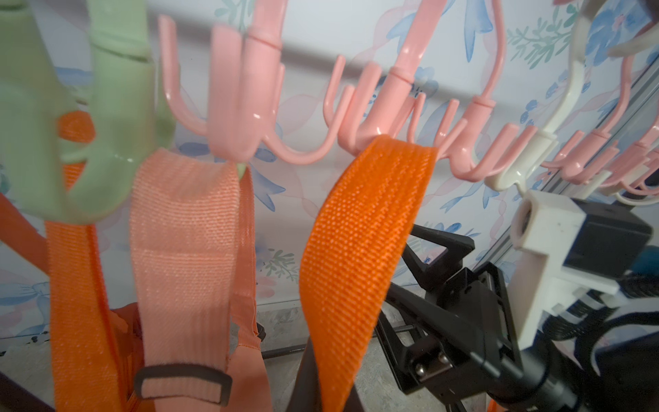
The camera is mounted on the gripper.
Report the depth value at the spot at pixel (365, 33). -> I'd say 11.8 in.
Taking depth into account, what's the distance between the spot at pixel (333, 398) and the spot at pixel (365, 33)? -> My estimate is 14.1 in.
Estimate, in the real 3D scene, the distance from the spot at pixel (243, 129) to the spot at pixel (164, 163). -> My estimate is 1.2 in.
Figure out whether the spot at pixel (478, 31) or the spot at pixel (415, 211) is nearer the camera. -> It's the spot at pixel (415, 211).
